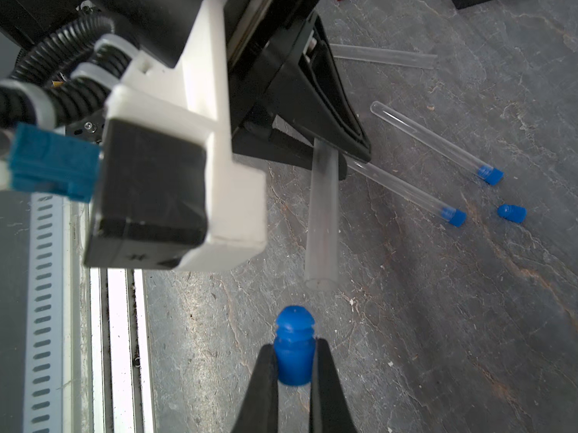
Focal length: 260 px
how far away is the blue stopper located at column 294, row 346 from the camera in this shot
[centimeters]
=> 9.2 centimeters.
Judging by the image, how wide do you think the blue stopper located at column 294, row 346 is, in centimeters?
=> 1.5 centimeters.
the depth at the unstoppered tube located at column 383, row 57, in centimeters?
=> 34.6 centimeters.
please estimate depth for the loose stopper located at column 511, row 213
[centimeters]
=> 27.8 centimeters.
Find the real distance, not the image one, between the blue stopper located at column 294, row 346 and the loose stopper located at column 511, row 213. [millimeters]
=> 307 millimeters.
